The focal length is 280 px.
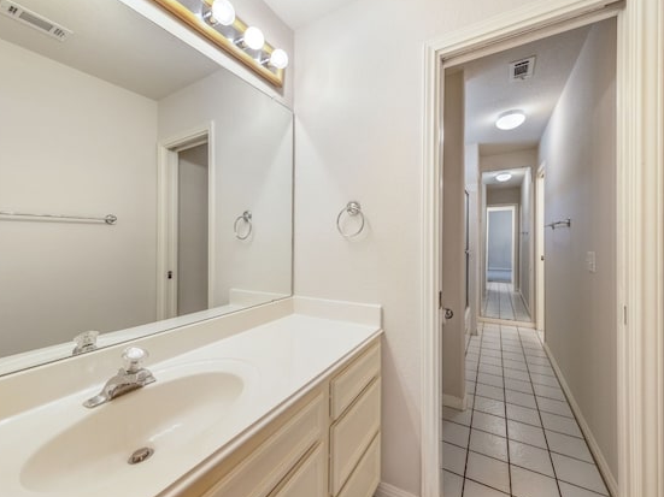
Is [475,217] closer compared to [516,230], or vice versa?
[475,217]

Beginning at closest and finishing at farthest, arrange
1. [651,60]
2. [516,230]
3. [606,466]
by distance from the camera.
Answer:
[651,60], [606,466], [516,230]

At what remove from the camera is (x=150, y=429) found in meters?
0.81

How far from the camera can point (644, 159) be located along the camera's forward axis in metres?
0.82

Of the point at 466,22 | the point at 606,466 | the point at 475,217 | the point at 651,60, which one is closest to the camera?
the point at 651,60

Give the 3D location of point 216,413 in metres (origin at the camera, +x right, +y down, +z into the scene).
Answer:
(-0.34, 0.50, 0.87)

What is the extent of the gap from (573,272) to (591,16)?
1662mm

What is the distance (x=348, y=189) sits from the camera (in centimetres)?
139

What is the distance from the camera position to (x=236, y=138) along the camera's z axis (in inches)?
54.9

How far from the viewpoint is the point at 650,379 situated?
824 millimetres

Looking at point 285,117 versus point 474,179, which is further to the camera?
point 474,179

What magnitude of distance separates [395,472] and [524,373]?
185 cm

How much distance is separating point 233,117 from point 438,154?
0.95 metres

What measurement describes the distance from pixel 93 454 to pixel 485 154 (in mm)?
4848

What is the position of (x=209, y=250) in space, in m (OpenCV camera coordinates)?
(-0.54, 0.01, 1.30)

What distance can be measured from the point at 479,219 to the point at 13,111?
3999 millimetres

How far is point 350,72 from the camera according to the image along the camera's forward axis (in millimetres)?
1378

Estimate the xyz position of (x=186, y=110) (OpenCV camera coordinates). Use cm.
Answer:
(-57, -55, 115)

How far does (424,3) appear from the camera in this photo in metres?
1.18

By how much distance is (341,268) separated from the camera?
55.6 inches

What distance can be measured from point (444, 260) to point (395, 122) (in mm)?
1164

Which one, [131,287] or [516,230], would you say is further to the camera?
[516,230]

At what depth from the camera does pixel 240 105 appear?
137cm
